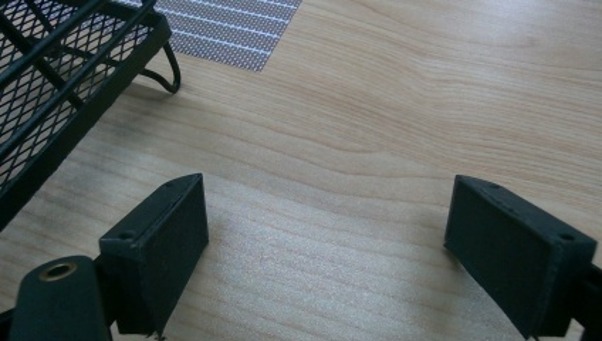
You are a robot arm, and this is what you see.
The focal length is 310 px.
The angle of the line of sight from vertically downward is 29°.
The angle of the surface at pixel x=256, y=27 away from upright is 90°.
